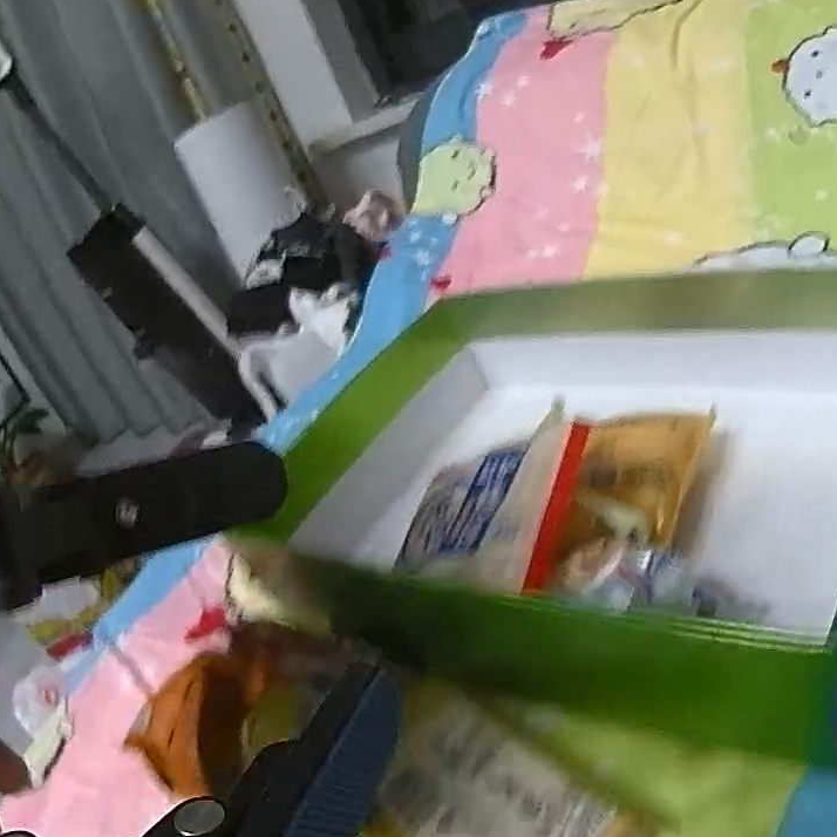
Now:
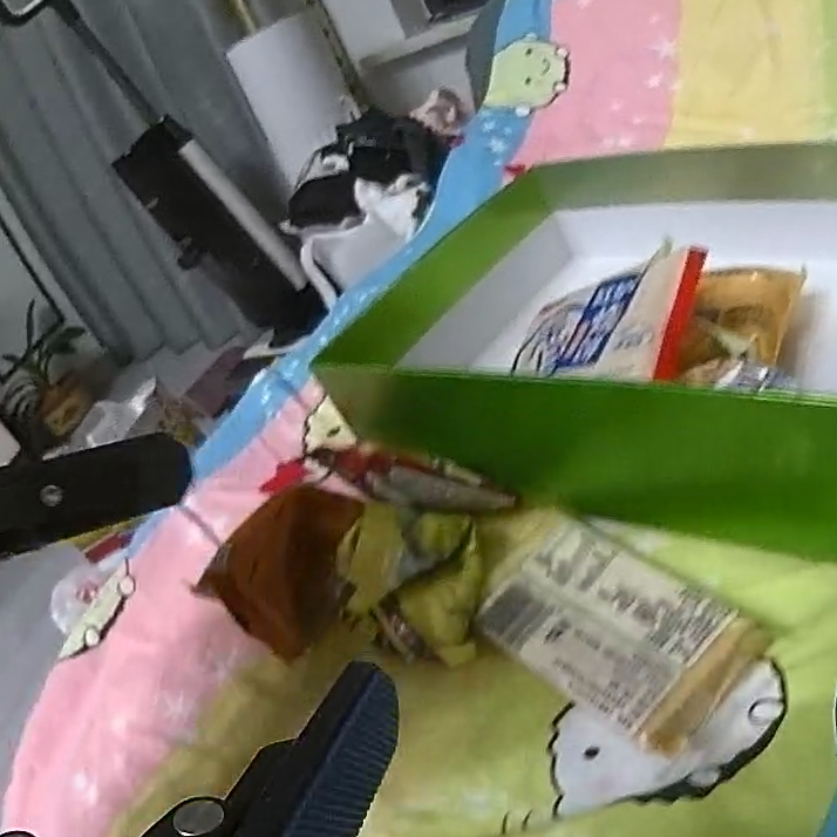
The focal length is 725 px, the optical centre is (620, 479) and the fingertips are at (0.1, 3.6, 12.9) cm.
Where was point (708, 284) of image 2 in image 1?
[605, 442]
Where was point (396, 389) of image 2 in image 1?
[288, 569]
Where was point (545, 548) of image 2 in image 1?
[439, 730]
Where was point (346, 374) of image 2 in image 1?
[247, 547]
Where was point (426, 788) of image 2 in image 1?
out of view
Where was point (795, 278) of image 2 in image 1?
[703, 421]
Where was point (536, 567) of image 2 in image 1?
[430, 751]
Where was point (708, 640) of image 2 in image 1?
out of view
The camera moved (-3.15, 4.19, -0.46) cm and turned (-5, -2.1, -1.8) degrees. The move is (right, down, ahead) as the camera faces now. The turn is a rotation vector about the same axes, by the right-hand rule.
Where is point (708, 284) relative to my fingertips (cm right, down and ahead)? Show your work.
Same point in image 1: (605, 442)
Lens distortion: small
Corrected for the turn = (605, 442) rotated by (5, 2.1, 1.8) degrees = (634, 378)
Disparity in y = 378 - 284 = 94 px
Pixels from centre = 378 - 479 = -101 px
Depth = (focal length * move down - pixels from centre * move ahead) / disparity = (725 * 4.19 - (-101) * (-0.46)) / 94 = (3037.75 - 46.46) / 94 = 2991.29 / 94 = 31.8 cm
Right of the camera: about 4.0 cm
Down from the camera: about -8.9 cm
From the fingertips = (right, down, depth) - fingertips = (4.0, -8.9, 31.8) - (0.1, 3.6, 12.9) = (3.9, -12.5, 18.9) cm
Between the fingers? no
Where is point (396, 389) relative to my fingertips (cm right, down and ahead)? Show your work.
Same point in image 1: (288, 569)
Lens distortion: too large to triangulate
Depth by eye: about 27.5 cm
Right of the camera: about -8.8 cm
Down from the camera: about -3.6 cm
From the fingertips = (right, down, depth) - fingertips = (-8.8, -3.6, 27.5) - (0.1, 3.6, 12.9) = (-8.9, -7.2, 14.6) cm
Between the fingers? no
